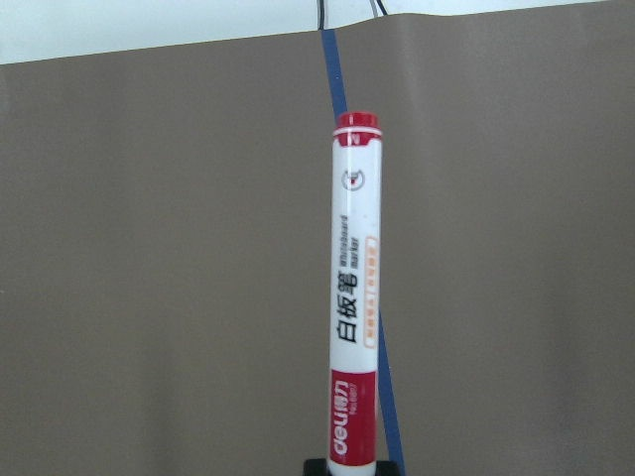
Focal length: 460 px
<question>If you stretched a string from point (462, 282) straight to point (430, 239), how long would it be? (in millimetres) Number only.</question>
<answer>37</answer>
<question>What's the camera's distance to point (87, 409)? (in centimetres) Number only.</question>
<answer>30.7</answer>
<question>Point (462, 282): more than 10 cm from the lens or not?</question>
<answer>Yep.</answer>
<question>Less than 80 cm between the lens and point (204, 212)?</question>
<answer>Yep.</answer>
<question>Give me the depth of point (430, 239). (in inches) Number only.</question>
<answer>12.5</answer>
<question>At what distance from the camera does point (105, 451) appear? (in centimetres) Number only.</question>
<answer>30.6</answer>
